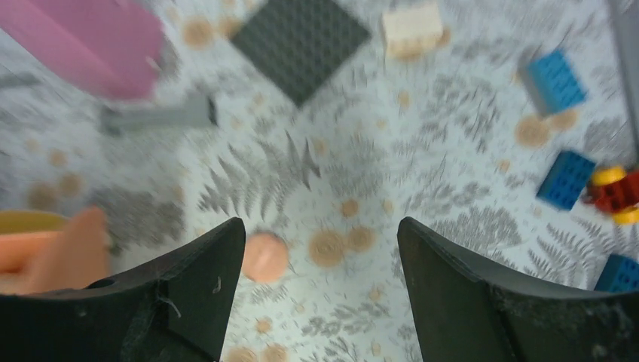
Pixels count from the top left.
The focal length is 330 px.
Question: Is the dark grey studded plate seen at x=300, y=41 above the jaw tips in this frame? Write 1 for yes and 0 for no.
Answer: 1.

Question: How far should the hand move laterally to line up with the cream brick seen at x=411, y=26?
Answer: For the cream brick seen at x=411, y=26: 10.2 cm right.

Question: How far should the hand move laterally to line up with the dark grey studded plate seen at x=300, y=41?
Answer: For the dark grey studded plate seen at x=300, y=41: 2.7 cm left.

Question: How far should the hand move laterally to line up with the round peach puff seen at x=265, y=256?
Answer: For the round peach puff seen at x=265, y=256: 6.5 cm left.

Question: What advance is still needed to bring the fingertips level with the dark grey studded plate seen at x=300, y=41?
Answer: That'd be 30.7 cm.

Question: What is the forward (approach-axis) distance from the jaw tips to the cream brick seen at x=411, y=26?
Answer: Approx. 29.5 cm.

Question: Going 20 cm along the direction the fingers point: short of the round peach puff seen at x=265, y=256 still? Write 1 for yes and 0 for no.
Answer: 0

